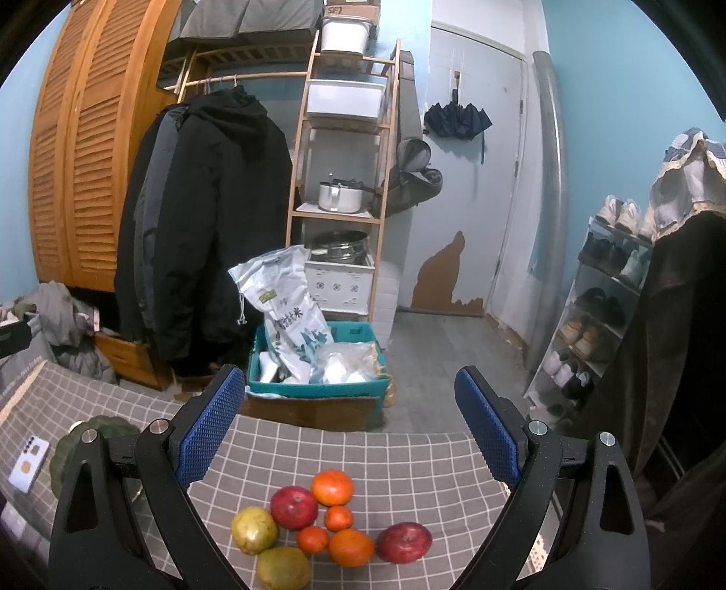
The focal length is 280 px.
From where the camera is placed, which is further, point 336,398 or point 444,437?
point 336,398

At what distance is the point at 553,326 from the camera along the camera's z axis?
120.6cm

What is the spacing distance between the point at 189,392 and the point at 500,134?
2.139 metres

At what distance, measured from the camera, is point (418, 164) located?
33.57 inches

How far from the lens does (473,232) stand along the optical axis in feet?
5.503

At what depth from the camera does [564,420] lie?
2.717 feet

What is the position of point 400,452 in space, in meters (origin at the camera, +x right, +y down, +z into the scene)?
(0.090, 0.292, 0.449)

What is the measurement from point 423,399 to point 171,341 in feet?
3.215

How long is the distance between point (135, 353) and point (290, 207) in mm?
798

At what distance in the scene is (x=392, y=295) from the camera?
4.245 ft

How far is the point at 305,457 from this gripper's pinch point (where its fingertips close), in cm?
40.3

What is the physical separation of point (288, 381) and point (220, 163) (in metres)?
0.600

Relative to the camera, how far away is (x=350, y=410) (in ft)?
2.274

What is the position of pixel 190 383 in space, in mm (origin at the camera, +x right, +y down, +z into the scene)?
(-580, 325, 855)

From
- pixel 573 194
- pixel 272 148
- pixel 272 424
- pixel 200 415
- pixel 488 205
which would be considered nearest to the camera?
pixel 200 415

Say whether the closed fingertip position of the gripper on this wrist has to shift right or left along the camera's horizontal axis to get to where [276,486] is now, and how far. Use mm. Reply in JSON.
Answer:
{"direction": "left", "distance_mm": 125}

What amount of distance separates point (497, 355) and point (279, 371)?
1.295m

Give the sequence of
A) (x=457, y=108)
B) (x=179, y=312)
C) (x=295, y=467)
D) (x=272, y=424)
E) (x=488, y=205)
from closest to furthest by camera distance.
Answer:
(x=295, y=467), (x=272, y=424), (x=179, y=312), (x=457, y=108), (x=488, y=205)

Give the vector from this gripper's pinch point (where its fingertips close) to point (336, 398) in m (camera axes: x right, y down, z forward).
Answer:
(-0.037, 0.222, 0.530)

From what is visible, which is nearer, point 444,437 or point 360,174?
point 444,437

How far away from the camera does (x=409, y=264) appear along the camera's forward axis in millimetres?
1753

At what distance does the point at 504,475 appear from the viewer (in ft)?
0.198

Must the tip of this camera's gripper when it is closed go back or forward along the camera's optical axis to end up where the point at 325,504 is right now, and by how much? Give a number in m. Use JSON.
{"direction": "forward", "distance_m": 0.203}

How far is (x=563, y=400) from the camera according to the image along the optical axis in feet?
2.984

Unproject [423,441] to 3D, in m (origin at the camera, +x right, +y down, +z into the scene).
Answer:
(0.136, 0.280, 0.466)

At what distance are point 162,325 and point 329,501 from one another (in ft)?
1.973

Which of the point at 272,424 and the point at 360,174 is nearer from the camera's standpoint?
the point at 272,424
